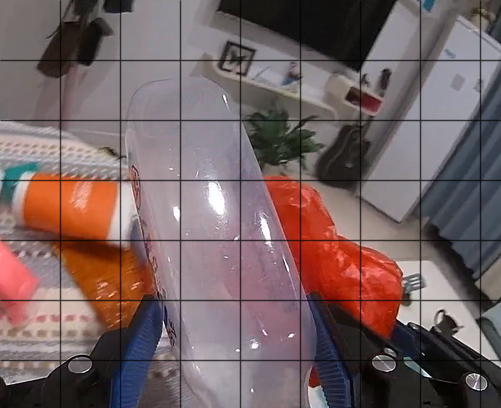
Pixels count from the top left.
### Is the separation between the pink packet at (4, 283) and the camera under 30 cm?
Yes.

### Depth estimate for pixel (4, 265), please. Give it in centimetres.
19.6 cm.

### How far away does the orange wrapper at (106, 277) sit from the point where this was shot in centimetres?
26.5 cm.

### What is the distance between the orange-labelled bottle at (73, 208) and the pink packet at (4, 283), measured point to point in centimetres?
9.2 cm.

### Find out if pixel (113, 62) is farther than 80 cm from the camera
Yes.

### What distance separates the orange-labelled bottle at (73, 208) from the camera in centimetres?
25.8 cm.

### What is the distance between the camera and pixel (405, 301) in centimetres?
102.4 cm.

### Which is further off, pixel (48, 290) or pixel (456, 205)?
Pixel (456, 205).

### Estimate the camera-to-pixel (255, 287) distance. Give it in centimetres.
10.5 cm.

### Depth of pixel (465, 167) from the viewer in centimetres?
226.0 cm.

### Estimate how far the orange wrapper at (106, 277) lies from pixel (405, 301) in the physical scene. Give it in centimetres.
105.2 cm.

